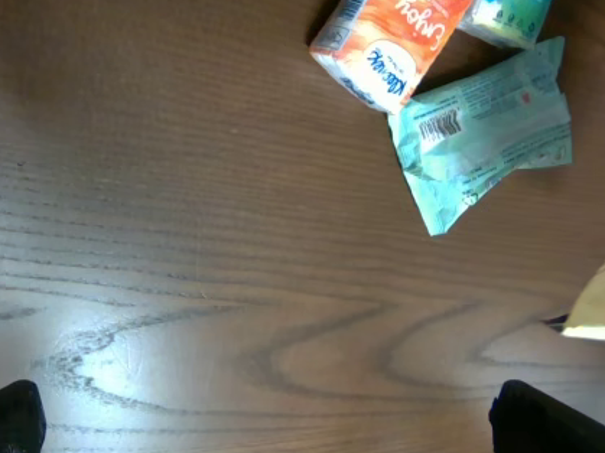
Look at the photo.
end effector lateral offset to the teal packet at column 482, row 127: Right: 4.8 in.
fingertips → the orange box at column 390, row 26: 7.6 in.
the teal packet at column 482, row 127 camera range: 10.3 in.
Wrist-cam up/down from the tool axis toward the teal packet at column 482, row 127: Up.
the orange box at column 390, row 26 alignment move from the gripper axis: Right: 2.4 in, up: 2.6 in.
